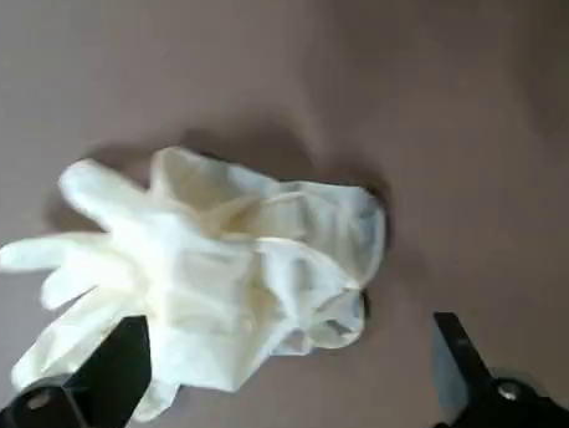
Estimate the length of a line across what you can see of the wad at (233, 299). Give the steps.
Real size ≈ 16.5 cm
Opposite edges: (1, 248), (363, 329)
Apparent size = √((363 − 1)² + (329 − 248)²) = 371 px
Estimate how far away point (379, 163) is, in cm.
21.8
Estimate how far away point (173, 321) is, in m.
0.193
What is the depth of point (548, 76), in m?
0.208
